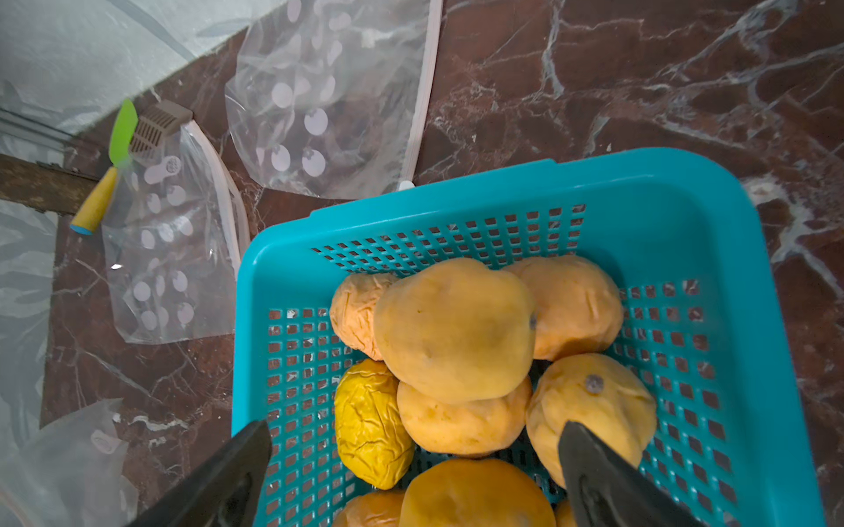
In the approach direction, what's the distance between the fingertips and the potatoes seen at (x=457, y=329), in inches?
Approximately 2.0 inches

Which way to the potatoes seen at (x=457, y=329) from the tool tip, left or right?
Right

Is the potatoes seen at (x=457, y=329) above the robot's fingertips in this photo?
Yes

